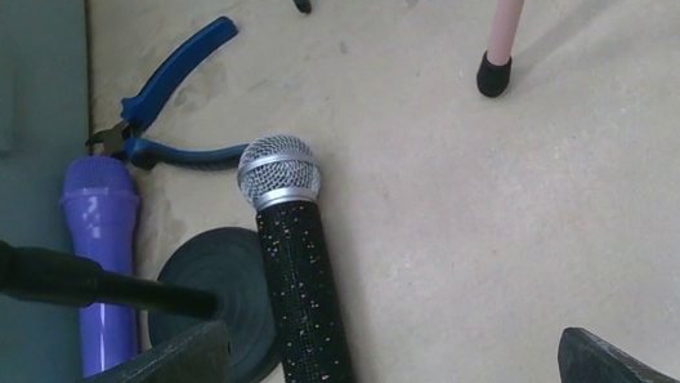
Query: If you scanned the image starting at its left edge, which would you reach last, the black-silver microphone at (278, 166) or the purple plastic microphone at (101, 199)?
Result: the black-silver microphone
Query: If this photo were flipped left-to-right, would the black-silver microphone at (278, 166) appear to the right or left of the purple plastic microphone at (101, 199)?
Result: left
